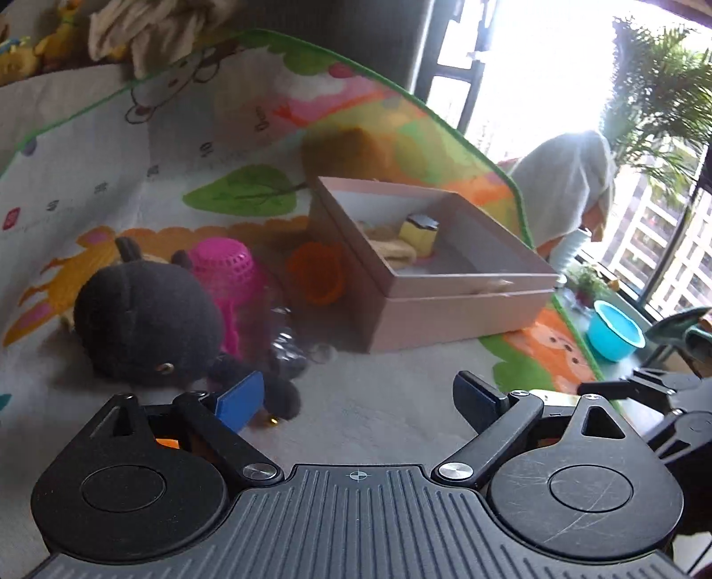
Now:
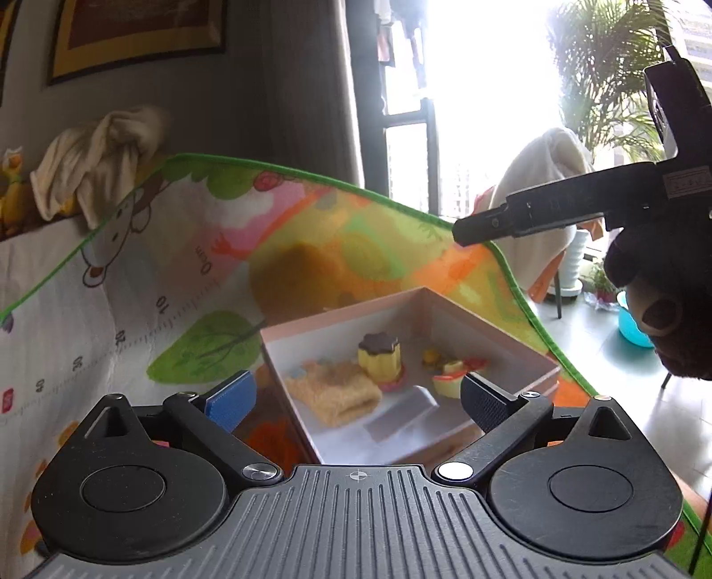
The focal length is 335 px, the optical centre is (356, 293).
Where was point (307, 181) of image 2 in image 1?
[378, 82]
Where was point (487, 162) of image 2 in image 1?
[515, 139]
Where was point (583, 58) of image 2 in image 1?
[641, 86]
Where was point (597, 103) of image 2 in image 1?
[639, 129]
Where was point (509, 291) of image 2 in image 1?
[519, 229]
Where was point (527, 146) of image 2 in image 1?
[562, 135]
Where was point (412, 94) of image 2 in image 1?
[467, 53]
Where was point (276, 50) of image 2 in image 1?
out of view
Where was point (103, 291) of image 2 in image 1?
[146, 128]
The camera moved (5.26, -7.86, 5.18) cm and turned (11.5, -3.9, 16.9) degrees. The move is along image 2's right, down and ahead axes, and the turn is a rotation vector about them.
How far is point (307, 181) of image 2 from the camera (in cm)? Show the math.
Same point in image 1: (378, 82)
Lens distortion: too large to triangulate
Estimated depth ≈ 46.1 cm
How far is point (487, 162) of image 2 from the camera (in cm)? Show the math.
Same point in image 1: (515, 139)
Lens distortion: too large to triangulate
Estimated depth ≈ 233.8 cm
